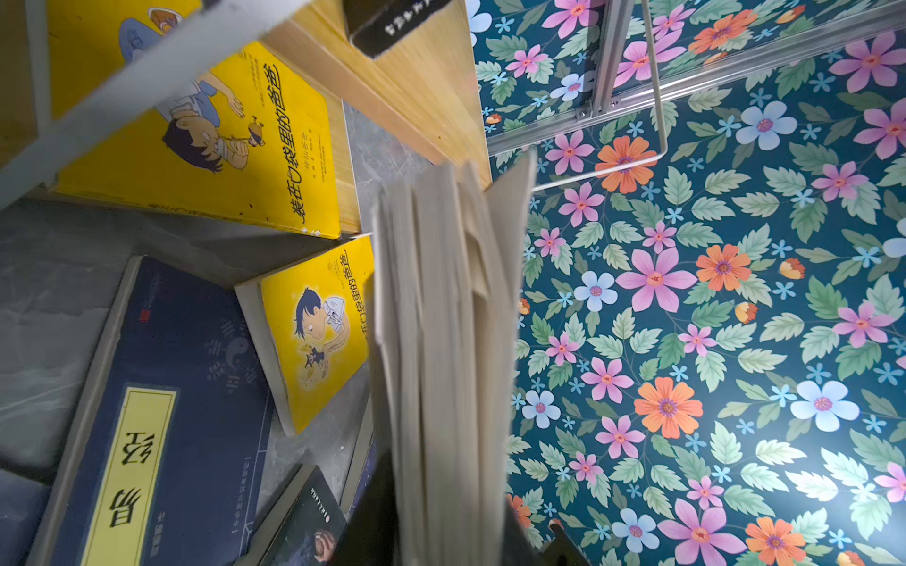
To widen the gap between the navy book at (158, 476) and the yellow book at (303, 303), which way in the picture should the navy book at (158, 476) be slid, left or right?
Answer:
Left
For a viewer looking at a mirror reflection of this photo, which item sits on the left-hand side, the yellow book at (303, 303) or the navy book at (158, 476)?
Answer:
The yellow book
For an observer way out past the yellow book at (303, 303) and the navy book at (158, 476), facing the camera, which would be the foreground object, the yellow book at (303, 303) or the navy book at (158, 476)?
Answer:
The yellow book
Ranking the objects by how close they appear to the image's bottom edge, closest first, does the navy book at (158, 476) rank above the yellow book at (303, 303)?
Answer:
Yes
